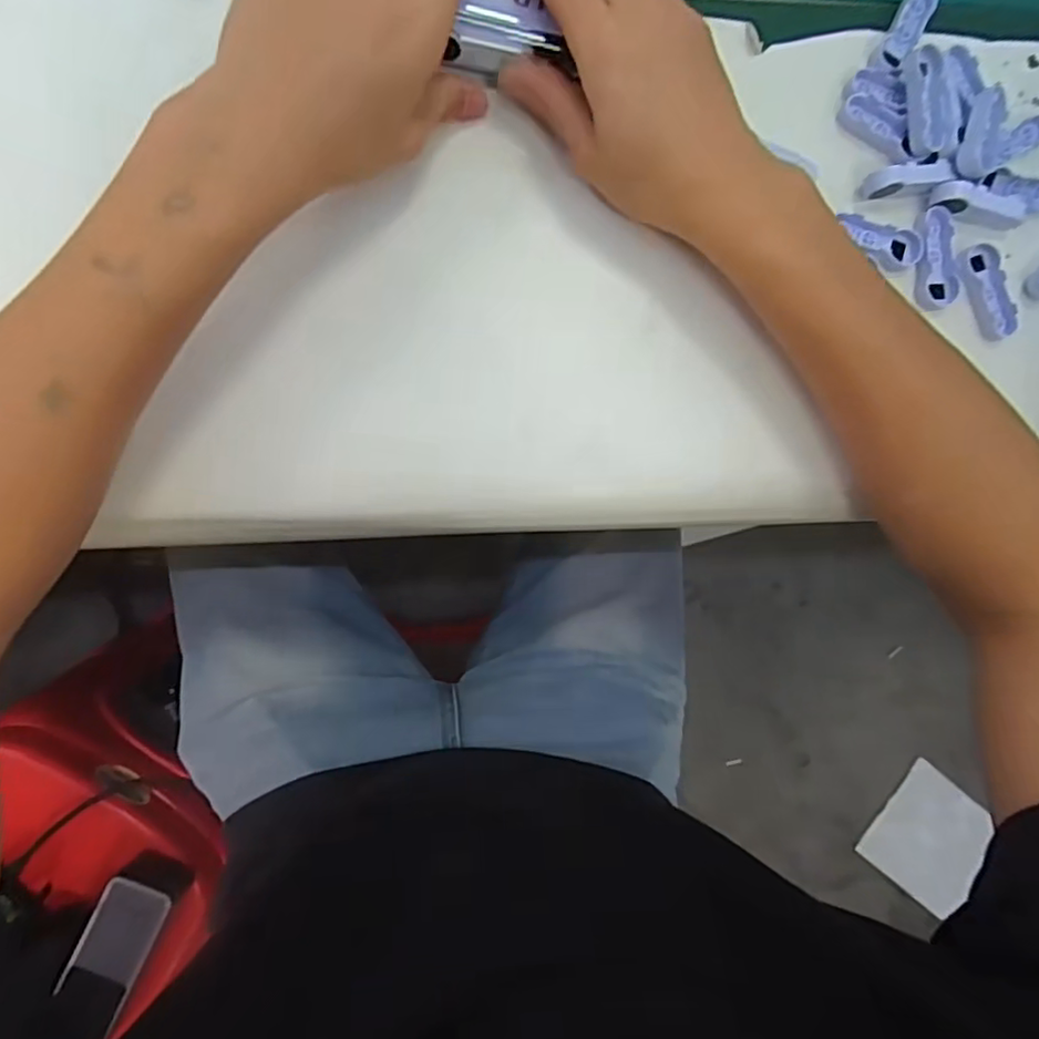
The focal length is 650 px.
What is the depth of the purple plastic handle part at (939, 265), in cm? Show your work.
Edge pixels: (936, 206), (936, 310)
Physical span ~ 5.4 cm
Apparent span = 310 - 206 = 104 px
Distance = focal length * physical span / apparent span = 650 * 5.4 / 104 = 33.8 cm
